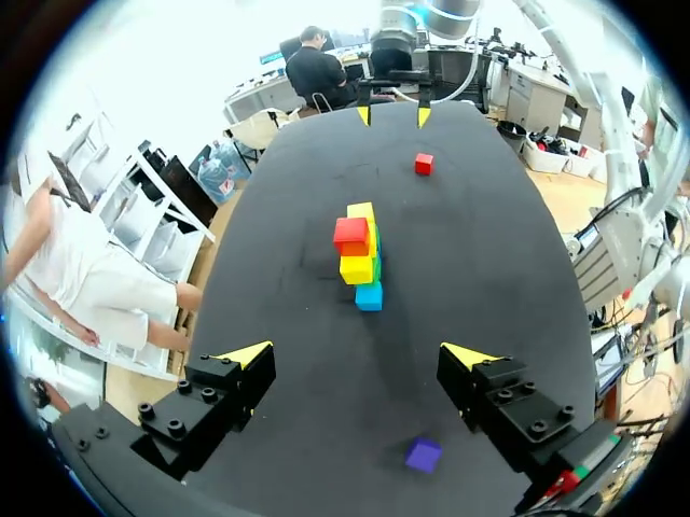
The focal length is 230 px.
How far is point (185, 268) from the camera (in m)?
1.311
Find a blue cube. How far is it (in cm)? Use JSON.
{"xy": [368, 293], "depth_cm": 27.8}
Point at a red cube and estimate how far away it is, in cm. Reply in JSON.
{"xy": [350, 237], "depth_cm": 21.7}
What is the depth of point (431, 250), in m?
0.324
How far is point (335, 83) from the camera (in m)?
1.402
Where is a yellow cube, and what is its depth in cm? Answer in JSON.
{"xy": [356, 268], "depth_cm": 23.3}
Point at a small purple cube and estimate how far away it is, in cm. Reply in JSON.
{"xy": [425, 451], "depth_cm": 17.1}
